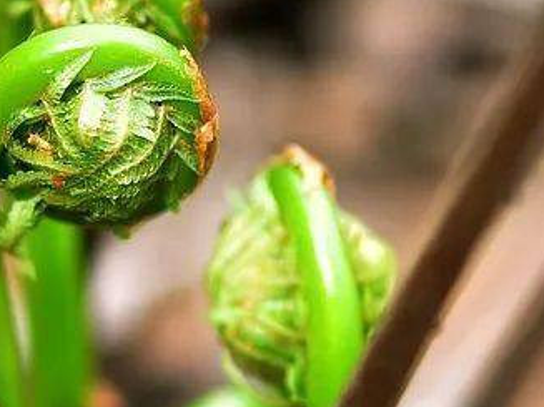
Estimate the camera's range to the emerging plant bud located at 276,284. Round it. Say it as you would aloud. twenty-nine centimetres
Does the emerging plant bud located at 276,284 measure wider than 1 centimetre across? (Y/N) Y
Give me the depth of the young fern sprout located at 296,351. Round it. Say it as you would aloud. twenty-nine centimetres
